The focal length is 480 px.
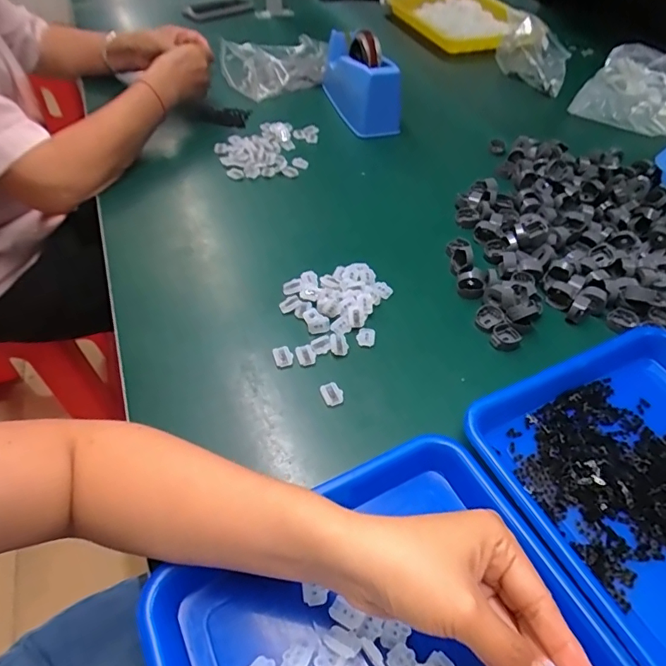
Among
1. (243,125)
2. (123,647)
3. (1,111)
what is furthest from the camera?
(243,125)

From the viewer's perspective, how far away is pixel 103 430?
1.074ft

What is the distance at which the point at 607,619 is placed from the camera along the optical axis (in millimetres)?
316

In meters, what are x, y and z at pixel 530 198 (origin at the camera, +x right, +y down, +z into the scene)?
(0.247, -0.169, 0.597)

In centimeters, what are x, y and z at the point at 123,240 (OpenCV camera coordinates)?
(-24.1, -10.6, 54.5)

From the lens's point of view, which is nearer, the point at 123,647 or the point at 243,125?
the point at 123,647

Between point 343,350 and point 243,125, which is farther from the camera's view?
point 243,125

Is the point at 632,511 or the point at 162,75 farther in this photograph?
the point at 162,75

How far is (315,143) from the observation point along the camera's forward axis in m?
0.709

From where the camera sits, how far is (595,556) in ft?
1.108

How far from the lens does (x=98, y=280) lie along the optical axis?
26.33 inches

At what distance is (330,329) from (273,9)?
0.862 meters

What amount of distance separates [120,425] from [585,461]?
1.164 feet

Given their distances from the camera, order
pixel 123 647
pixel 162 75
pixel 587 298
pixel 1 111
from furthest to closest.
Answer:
1. pixel 162 75
2. pixel 1 111
3. pixel 587 298
4. pixel 123 647

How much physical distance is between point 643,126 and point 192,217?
722mm

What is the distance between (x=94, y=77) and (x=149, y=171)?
0.340 m

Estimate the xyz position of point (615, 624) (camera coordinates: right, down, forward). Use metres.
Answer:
(0.187, 0.193, 0.315)

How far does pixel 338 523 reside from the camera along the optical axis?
0.824ft

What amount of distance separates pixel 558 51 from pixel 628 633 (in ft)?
3.294

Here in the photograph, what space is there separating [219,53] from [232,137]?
0.722 ft

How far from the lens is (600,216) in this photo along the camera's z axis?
58.2cm

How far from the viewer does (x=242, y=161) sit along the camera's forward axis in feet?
2.126

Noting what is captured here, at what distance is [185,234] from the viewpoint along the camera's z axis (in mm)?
564
